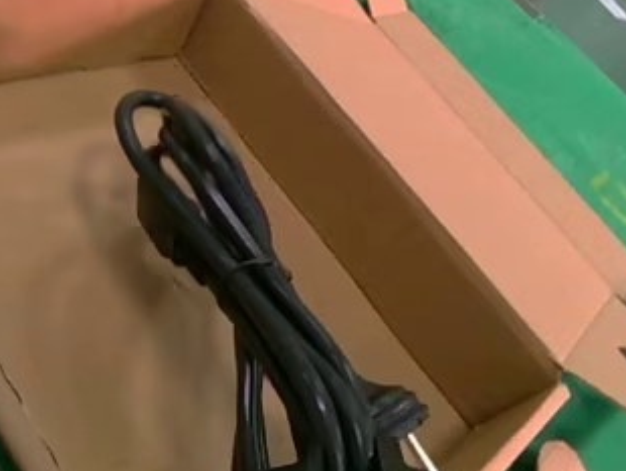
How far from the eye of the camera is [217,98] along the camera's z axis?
0.39 metres

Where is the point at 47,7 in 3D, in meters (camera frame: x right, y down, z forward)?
(-0.107, -0.092, 0.310)

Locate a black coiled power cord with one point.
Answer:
(233,265)

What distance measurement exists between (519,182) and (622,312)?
10.0cm

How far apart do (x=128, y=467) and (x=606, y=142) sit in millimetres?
453

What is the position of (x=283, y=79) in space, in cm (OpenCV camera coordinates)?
(-1.4, -7.3, 36.6)

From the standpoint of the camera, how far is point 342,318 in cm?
35.2

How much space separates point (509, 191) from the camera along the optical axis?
470mm

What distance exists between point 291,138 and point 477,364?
13.1cm

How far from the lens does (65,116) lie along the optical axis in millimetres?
337

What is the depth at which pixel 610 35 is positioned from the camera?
2.97 metres

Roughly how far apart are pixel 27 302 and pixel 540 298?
8.71 inches

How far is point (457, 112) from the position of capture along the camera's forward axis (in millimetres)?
502

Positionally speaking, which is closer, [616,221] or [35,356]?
[35,356]

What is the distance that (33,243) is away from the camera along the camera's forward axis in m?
0.29

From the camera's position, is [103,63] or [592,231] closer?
[103,63]

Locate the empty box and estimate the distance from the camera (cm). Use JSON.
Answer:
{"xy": [33, 253], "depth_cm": 29.1}

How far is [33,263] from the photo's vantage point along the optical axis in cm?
28.8

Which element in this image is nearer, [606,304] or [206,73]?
[206,73]
